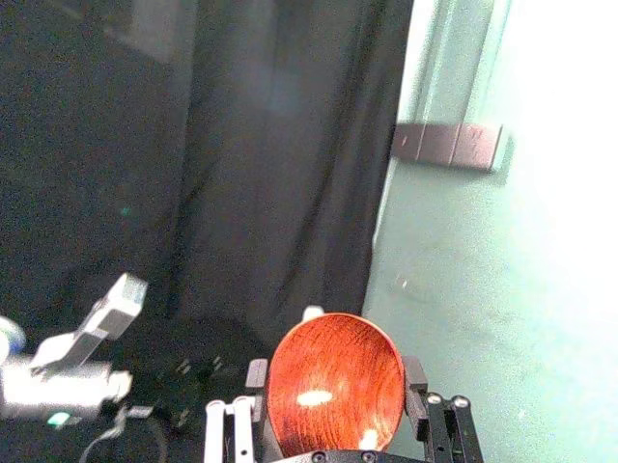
Operator: Could you estimate how far the spot at pixel (240, 163) is from the camera? Spell it out.
Robot: eighty-four centimetres
Operator: Could you estimate how far the spot at pixel (489, 214) is from the camera? Spell it out.
Robot: seventy-seven centimetres
Operator: Could you estimate how far the spot at pixel (213, 351) is from the camera? Spell it out.
Robot: seventy-seven centimetres
Operator: Could you estimate how far the spot at pixel (394, 289) is from the camera? Spell it out.
Robot: ninety-four centimetres
Operator: Could you estimate how far the spot at pixel (564, 431) is from the camera? Spell it out.
Robot: sixty-five centimetres
Operator: Could you estimate how far the spot at pixel (402, 255) is from the camera? Spell it out.
Robot: ninety-three centimetres
Operator: Camera distance of the spot at pixel (602, 335)? Spell it out.
Robot: sixty-one centimetres
